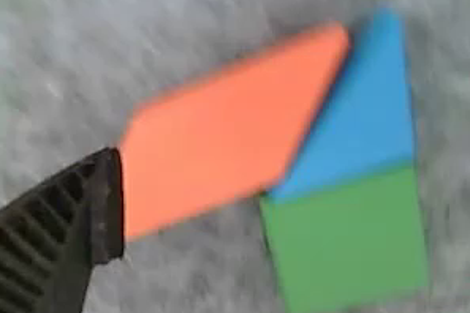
[request] If this photo were rotated 90 degrees clockwise, would the green square be below or above the orange parallelogram?
[reply] below
[request] If I tell you to grab whichever is farther left in the image, which do you take, the orange parallelogram or the green square?
[reply] the orange parallelogram
